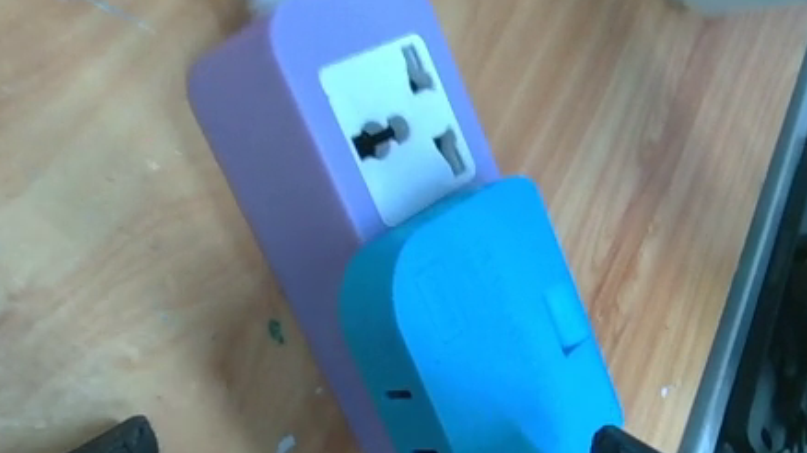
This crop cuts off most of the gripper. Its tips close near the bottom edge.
side-to-side offset of the purple power strip located at (x=308, y=80) from fingertips

1.3 centimetres left

Would the gripper still be short of the purple power strip located at (x=308, y=80) after advancing 4 centimetres in the direction it points?
A. No
B. Yes

B

